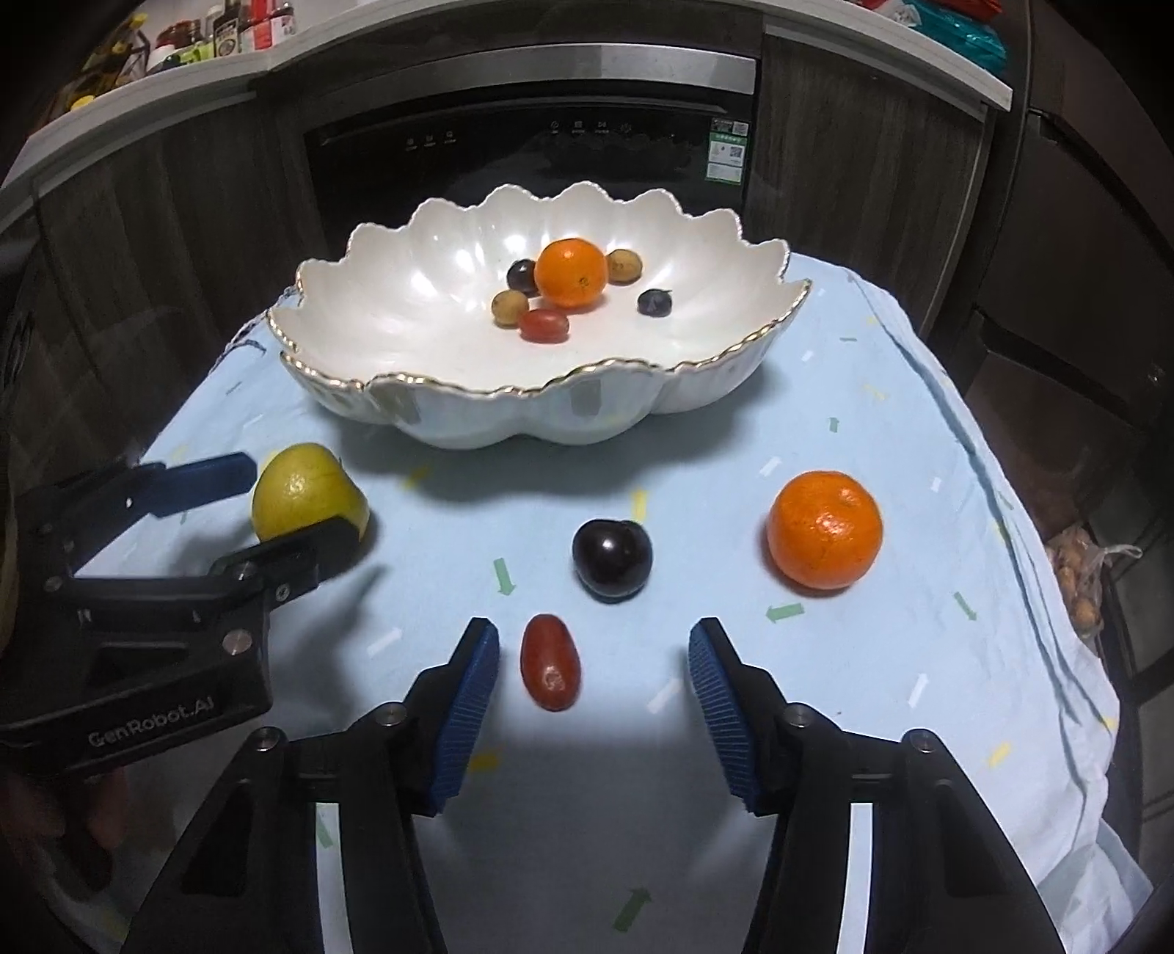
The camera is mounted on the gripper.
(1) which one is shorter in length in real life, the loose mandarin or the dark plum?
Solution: the dark plum
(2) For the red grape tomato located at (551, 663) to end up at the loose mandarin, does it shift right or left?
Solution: right
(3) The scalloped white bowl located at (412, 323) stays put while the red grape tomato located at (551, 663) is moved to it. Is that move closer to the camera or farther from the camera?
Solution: farther
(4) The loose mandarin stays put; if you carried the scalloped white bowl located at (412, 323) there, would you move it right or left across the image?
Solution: right
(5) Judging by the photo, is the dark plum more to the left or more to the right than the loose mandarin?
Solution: left
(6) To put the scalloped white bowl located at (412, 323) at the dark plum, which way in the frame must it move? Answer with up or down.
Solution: down
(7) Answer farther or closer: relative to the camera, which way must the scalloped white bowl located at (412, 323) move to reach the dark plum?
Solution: closer
